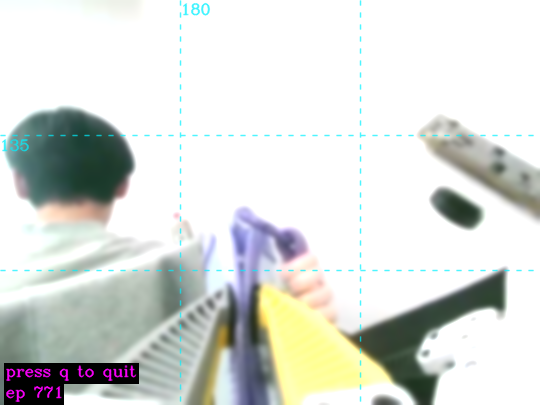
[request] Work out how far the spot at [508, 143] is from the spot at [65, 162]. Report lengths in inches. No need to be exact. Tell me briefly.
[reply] Best guess: 30 inches.
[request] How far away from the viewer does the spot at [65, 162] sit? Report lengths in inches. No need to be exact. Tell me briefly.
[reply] Close to 24 inches.
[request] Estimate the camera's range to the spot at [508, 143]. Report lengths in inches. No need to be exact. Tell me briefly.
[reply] Looks like 27 inches.
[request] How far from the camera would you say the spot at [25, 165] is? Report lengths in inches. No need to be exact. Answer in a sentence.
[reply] Its depth is about 23 inches.
